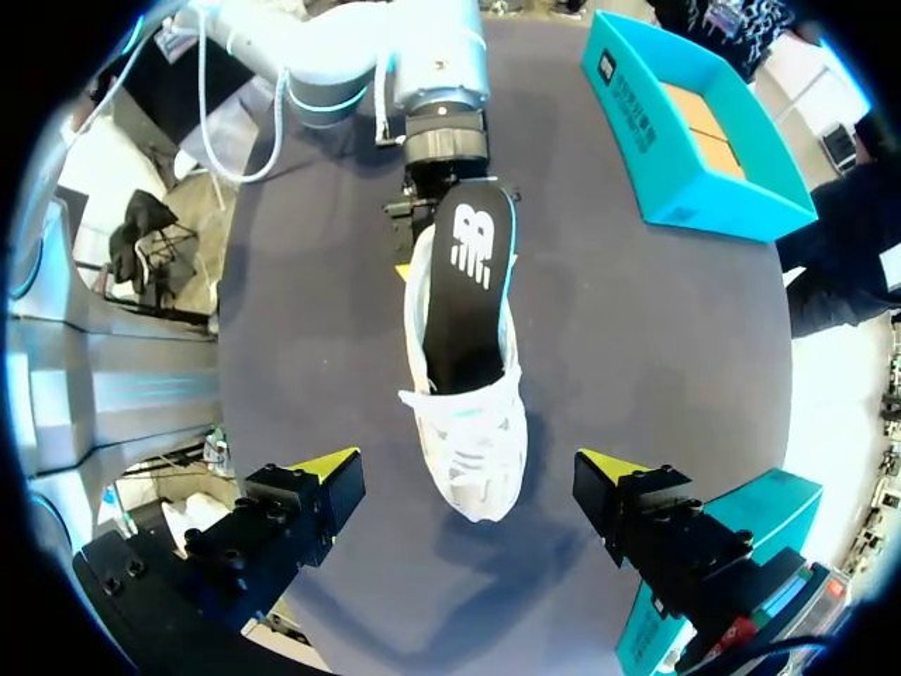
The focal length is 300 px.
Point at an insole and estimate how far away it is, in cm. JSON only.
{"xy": [473, 217], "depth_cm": 18.7}
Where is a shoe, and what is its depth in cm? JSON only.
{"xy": [473, 437], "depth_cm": 21.8}
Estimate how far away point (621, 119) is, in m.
0.286
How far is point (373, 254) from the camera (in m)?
0.338
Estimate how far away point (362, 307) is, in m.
0.336
